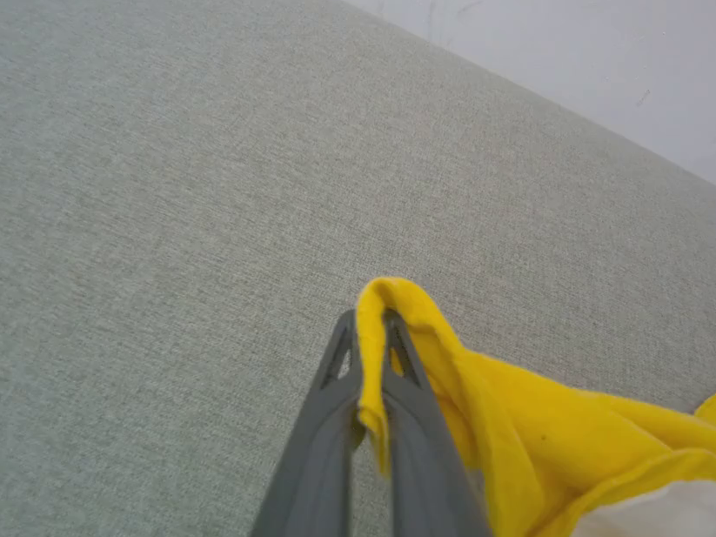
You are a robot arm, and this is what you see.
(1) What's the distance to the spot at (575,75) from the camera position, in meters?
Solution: 0.494 m
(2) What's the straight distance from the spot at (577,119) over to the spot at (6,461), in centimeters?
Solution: 40.7 cm
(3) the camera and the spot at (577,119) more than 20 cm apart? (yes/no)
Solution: yes
